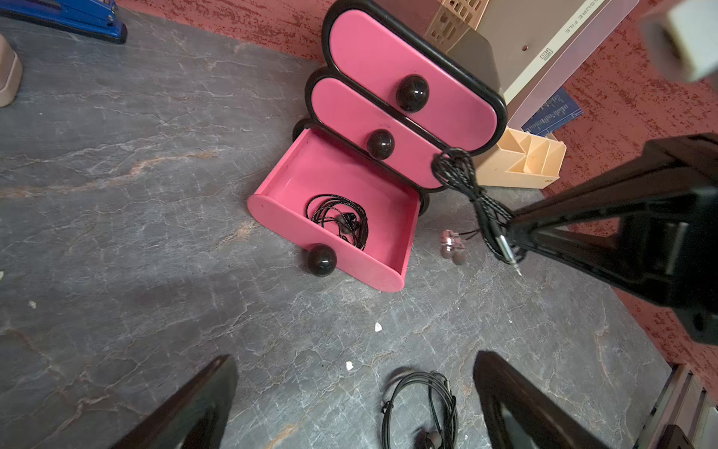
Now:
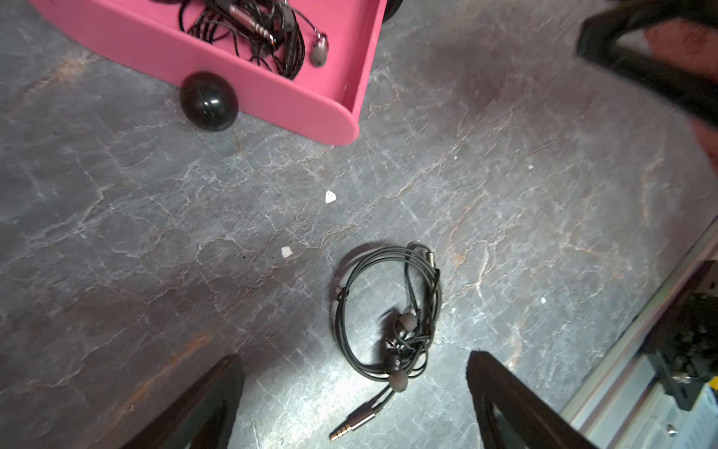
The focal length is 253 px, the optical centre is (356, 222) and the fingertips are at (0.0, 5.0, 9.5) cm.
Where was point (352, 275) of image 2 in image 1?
[395, 392]
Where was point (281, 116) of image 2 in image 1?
[355, 270]
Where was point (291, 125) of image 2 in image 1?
[359, 276]
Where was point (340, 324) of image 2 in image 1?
[386, 434]
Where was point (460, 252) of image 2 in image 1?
[467, 385]
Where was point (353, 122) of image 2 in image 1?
[402, 280]
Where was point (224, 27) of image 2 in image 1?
[328, 216]
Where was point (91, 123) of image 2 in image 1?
[248, 262]
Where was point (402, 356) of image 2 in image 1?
out of view
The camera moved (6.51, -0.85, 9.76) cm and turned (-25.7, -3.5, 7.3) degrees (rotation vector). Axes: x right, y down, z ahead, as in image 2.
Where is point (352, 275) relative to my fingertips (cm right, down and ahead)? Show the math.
In image 1: (395, 392)
Lens distortion: small
With the camera's turn undone = (395, 392) rotated by (25.7, 3.5, -7.3) degrees = (415, 254)
Parallax in x = 415 - 352 = 63 px
Pixels from centre = 415 - 356 = 59 px
Depth = (focal length × move right - pixels from centre × move ahead) / parallax = (253 × 6.51 - 59 × 9.76) / 63 = (1647.03 - 575.84) / 63 = 1071.19 / 63 = 17.0 cm
Right of the camera ≈ -0.3 cm
Down from the camera ≈ 3.4 cm
Offset = (right, down, depth) - fingertips = (-0.3, 3.4, 17.0) - (0.0, 5.0, 9.5) = (-0.3, -1.6, 7.5) cm
Between the fingers? no
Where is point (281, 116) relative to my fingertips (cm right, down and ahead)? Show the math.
In image 1: (355, 270)
Lens distortion: small
With the camera's turn undone = (355, 270) rotated by (25.7, 3.5, -7.3) degrees = (370, 153)
Parallax in x = 370 - 281 = 89 px
Pixels from centre = 370 - 356 = 14 px
Depth = (focal length × move right - pixels from centre × move ahead) / parallax = (253 × 6.51 - 14 × 9.76) / 89 = (1647.03 - 136.64) / 89 = 1510.39 / 89 = 17.0 cm
Right of the camera ≈ -5.0 cm
Down from the camera ≈ -6.7 cm
Offset = (right, down, depth) - fingertips = (-5.0, -6.7, 17.0) - (0.0, 5.0, 9.5) = (-5.0, -11.7, 7.5) cm
Between the fingers? no
